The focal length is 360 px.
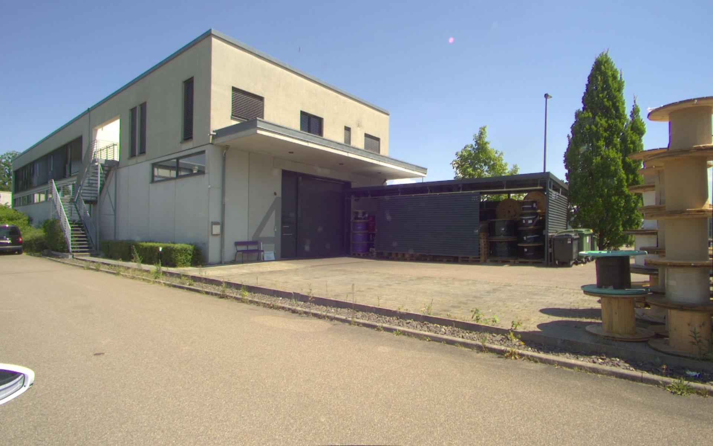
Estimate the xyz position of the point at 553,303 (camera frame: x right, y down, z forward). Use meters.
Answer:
(3.93, 1.40, 7.29)

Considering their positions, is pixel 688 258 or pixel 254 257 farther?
pixel 254 257

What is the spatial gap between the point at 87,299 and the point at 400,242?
13.1m

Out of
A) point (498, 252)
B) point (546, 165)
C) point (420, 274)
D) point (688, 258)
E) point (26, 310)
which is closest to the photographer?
point (688, 258)

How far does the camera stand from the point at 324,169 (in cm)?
1972

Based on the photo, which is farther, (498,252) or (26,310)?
(498,252)

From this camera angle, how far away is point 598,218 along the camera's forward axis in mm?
16622

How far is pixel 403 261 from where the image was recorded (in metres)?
18.3

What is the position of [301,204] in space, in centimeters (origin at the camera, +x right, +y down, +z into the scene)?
(-286, -123, 1892)

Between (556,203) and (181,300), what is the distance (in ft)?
46.4

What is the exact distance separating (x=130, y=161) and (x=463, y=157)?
66.8ft

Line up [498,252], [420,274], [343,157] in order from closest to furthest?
[420,274] → [498,252] → [343,157]

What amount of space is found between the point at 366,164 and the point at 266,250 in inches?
252

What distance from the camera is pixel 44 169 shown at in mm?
34819

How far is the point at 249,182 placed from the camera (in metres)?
16.2

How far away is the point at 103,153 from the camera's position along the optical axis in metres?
24.8

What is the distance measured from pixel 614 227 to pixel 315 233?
561 inches

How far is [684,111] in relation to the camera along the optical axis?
169 inches

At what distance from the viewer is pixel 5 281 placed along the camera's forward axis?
11.4 m

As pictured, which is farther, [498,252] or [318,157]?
[318,157]

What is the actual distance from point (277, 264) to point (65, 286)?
6.79 metres

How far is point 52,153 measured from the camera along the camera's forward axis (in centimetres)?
3302

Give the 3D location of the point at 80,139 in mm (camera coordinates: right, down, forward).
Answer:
(-20677, -6463, 27261)
